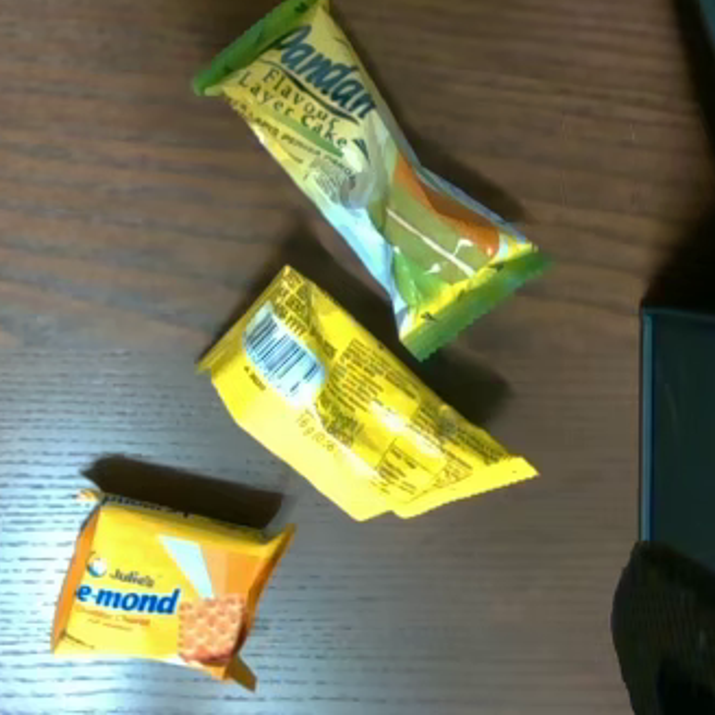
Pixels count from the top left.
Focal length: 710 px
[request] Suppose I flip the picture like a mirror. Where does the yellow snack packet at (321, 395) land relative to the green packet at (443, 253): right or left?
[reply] Right.
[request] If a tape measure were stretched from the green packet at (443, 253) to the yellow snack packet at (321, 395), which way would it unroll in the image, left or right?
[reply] Left.
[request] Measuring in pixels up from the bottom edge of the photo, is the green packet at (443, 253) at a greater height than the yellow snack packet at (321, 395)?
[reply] Yes.
